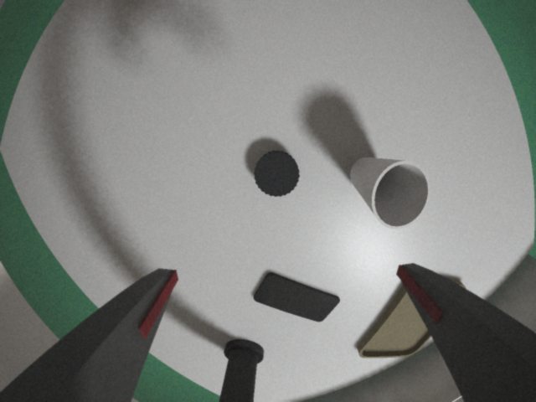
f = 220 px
Input: Q: in the end effector's frame, how should the end effector translate to align with the phone at 295,297 (cm)?
Output: right: 3.7, down: 20.4
Input: From the wrist camera view, is the cup at 393,190 on the gripper's left side? (yes/no)
Output: No.
Input: How far off is the phone at 295,297 from whoever took this picture (cm)? Just the number.
Output: 35.5
Input: State the lateral offset of the spot at 270,267 with respect to the gripper tips. Use cm.
Output: left: 0.5
Input: Check the distance from my fingertips to the cap at 276,173. Use cm. Just the number.
Output: 20.1
Input: Under 60 cm from my fingertips to the spot at 142,122? (yes/no)
Output: Yes.
Input: Say whether the arm needs to shift left or right to align with the spot at 431,217.
Output: right
